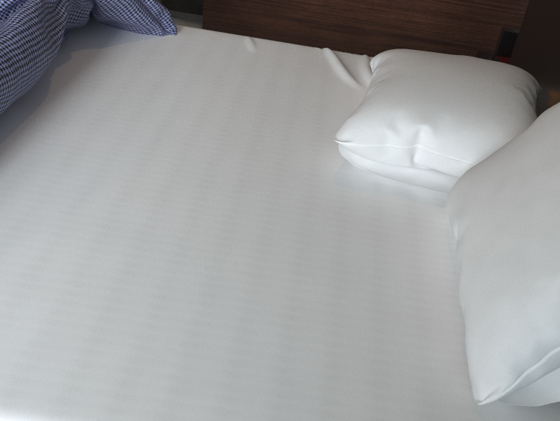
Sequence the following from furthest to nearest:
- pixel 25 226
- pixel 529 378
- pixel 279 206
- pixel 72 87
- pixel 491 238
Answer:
pixel 72 87 → pixel 279 206 → pixel 25 226 → pixel 491 238 → pixel 529 378

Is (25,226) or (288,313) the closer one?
(288,313)

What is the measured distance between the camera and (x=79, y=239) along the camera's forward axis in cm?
115

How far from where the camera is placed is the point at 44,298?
103 centimetres

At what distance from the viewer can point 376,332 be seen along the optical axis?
1.04 metres

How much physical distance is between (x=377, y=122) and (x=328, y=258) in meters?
0.34

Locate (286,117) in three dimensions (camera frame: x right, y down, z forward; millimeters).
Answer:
(15, -234, 1595)

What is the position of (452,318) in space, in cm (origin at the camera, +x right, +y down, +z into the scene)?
(29, 18, 109)

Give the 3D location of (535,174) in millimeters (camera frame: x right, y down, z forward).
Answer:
(407, -57, 1001)

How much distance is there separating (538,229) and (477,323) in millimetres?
165

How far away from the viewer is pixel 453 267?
47.1 inches

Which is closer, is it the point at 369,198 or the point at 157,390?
the point at 157,390

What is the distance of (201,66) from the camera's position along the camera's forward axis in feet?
5.83

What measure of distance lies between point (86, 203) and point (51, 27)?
51 centimetres

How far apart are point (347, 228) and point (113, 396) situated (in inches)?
21.7

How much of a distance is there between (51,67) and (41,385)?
101cm

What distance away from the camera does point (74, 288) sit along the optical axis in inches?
41.3

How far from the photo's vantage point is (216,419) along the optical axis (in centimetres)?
89

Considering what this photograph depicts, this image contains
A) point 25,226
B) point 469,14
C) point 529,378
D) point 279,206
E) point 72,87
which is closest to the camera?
point 529,378

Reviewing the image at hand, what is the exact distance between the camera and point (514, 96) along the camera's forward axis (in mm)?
1405

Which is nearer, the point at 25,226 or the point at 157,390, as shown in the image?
the point at 157,390

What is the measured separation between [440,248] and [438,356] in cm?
28

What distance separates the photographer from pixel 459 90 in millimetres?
1407
